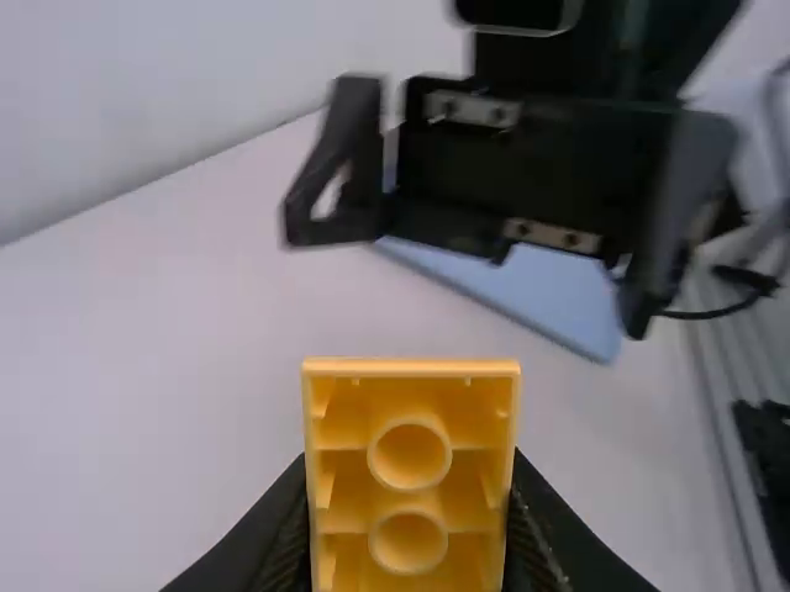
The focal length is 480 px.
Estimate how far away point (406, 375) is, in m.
0.072
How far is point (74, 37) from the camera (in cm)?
39.6
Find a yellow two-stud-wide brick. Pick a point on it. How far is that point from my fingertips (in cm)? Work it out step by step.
Where the fingertips would meet: pixel (408, 475), depth ≈ 9.5 cm
Yellow two-stud-wide brick: pixel (410, 438), depth ≈ 7.7 cm
Ahead = object depth - fingertip depth = 7.7 - 9.5 = -1.8 cm
Right of the fingertips ≈ 0.0 cm
Down from the fingertips ≈ -1.2 cm
Distance = sqrt(ahead^2 + right^2 + down^2) = sqrt((-1.8)^2 + 0.0^2 + (-1.2)^2) = 2.2 cm
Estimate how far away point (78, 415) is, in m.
0.317
